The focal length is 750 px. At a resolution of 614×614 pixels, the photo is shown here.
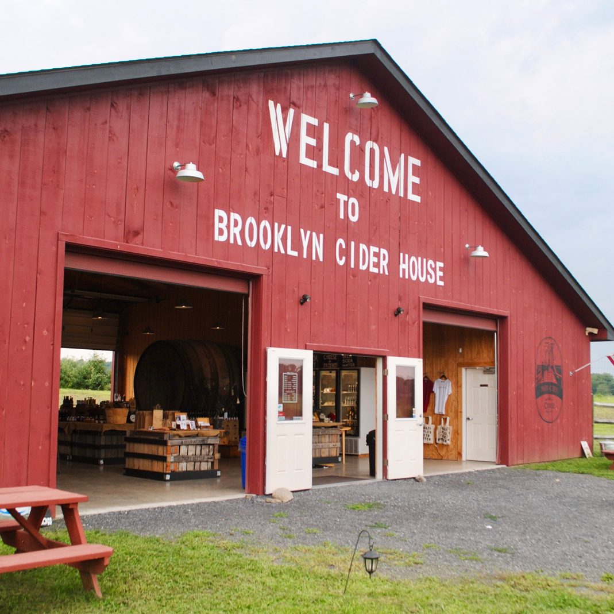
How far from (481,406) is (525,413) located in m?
0.90

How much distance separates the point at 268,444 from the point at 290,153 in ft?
13.9

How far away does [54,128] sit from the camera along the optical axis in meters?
8.32

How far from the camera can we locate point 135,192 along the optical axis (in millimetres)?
9016

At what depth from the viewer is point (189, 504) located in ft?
30.3

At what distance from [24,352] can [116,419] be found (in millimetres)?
6825

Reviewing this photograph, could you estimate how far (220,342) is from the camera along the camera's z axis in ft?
59.1

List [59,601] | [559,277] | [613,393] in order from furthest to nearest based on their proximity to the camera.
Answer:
[613,393] > [559,277] > [59,601]

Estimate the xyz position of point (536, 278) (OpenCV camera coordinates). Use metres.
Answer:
(4.96, -0.61, 16.31)

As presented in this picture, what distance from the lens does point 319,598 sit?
5277 millimetres

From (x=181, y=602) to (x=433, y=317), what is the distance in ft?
30.7

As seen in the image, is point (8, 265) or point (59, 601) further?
point (8, 265)

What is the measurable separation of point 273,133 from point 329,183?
1.30 m

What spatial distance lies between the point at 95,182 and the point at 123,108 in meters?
1.04

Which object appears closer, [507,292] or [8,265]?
[8,265]

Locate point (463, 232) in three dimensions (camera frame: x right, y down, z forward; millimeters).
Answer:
(2988, -1423, 14367)

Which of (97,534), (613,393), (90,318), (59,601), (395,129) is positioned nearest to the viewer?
(59,601)

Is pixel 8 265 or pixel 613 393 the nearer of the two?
pixel 8 265

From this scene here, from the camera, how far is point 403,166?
13.1 metres

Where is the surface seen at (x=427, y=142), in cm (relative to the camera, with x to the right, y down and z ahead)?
(219, -301, 1377)

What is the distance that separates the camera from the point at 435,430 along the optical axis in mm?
16641

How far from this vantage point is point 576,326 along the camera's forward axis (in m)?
17.8

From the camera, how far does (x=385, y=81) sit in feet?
41.5
